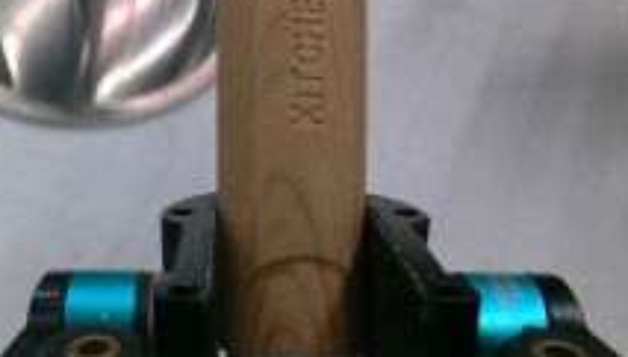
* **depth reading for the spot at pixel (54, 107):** 25.8 cm
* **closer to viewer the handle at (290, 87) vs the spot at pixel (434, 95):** the handle at (290, 87)
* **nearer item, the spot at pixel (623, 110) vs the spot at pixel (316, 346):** the spot at pixel (316, 346)
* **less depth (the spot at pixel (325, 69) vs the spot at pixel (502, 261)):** the spot at pixel (325, 69)
